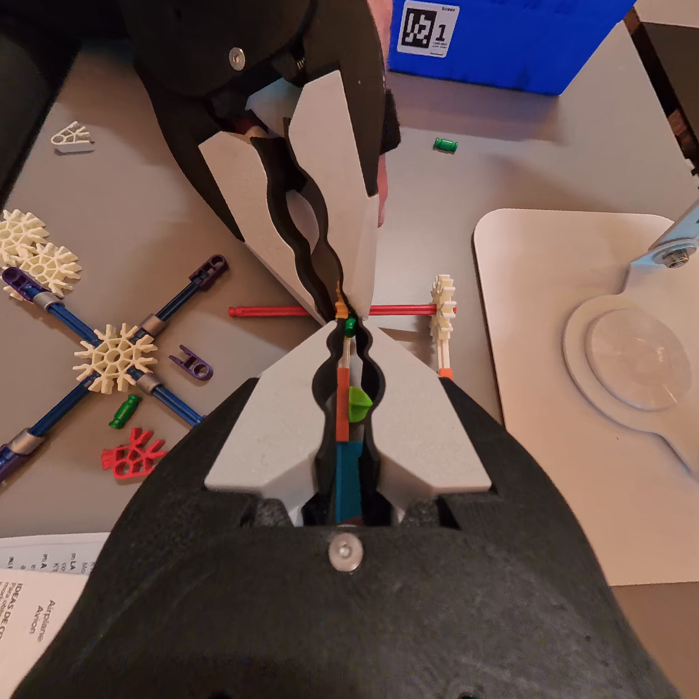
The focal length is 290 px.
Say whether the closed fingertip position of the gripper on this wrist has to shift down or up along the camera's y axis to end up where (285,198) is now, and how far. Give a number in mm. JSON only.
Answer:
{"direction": "up", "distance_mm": 62}

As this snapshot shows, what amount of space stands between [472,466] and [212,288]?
17.2 centimetres

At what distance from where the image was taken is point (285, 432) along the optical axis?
7.6 cm

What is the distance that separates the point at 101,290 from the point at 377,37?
0.19 m

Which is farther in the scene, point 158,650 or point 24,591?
point 24,591

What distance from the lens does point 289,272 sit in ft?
0.46

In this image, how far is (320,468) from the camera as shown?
71 millimetres

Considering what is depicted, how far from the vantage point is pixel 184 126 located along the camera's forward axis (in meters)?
0.12

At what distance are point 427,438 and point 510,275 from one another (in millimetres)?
166

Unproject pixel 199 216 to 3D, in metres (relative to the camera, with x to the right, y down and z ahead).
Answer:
(-0.100, -0.088, 0.196)

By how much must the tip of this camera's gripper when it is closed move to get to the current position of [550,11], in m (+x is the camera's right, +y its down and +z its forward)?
(0.140, -0.221, 0.052)

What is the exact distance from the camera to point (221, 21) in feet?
0.32

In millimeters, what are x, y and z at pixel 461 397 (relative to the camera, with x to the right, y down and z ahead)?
(33, 14, 87)

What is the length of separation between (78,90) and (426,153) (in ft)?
0.88

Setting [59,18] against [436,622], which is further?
[59,18]

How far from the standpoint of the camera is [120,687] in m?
0.04

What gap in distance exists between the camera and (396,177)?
0.22 metres

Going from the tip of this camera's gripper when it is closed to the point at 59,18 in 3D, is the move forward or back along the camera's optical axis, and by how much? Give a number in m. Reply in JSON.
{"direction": "forward", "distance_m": 0.053}

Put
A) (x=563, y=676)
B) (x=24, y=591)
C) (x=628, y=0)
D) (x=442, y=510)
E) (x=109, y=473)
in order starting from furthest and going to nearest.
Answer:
(x=628, y=0) → (x=109, y=473) → (x=24, y=591) → (x=442, y=510) → (x=563, y=676)

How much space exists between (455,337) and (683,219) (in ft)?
0.46

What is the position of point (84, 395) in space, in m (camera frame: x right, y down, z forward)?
(-0.135, 0.023, 0.150)

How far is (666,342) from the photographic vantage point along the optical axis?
0.588ft

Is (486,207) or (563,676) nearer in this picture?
(563,676)

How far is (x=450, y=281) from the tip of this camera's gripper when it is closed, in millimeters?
60

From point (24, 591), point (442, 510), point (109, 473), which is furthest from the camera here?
point (109, 473)

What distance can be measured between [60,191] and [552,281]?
33.1 cm

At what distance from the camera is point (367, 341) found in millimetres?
116
